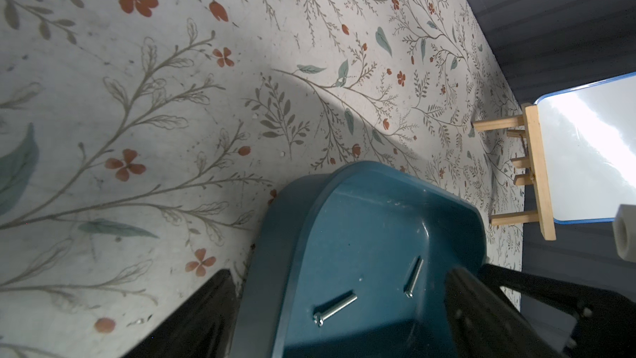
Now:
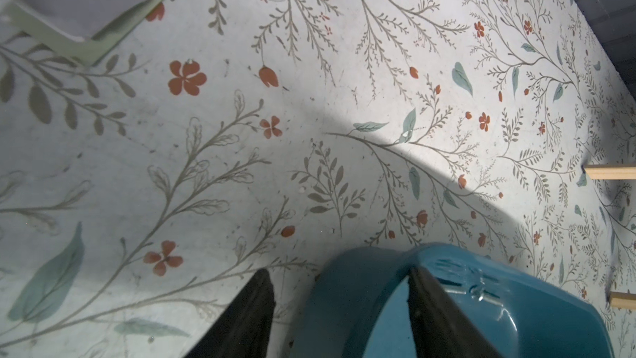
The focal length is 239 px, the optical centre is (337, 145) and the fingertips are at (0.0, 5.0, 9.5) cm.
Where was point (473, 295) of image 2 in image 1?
[398, 204]
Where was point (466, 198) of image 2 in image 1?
[389, 138]
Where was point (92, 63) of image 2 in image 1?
out of view
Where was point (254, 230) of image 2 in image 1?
[213, 146]
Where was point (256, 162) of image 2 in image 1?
[212, 87]
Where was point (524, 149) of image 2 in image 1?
[430, 104]
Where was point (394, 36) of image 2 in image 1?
out of view
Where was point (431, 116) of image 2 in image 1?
[360, 68]
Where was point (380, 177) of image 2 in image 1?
[322, 113]
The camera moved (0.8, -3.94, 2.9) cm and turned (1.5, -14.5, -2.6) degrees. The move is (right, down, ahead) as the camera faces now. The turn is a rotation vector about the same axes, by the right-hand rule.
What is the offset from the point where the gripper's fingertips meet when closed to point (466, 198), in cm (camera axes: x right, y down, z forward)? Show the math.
Same point in image 1: (389, 138)
Lens distortion: small, but non-square pixels can throw off triangulation
Depth by eye ≈ 20.2 cm
Right of the camera ≈ 10.9 cm
Down from the camera ≈ 4.2 cm
From the fingertips = (right, down, depth) - fingertips = (10.9, 4.2, 20.2) - (0.0, 5.0, 9.5) = (10.9, -0.8, 10.7) cm
If I closed now, would that point be between the fingertips? no
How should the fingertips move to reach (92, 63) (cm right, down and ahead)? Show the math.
Same point in image 1: out of view, so can't triangulate
Depth by eye ≈ 9.7 cm
Right of the camera ≈ -10.0 cm
Down from the camera ≈ -3.1 cm
From the fingertips = (right, down, depth) - fingertips = (-10.0, -3.1, 9.7) - (0.0, 5.0, 9.5) = (-10.0, -8.1, 0.2) cm
If I closed now, would that point be between the fingertips? no
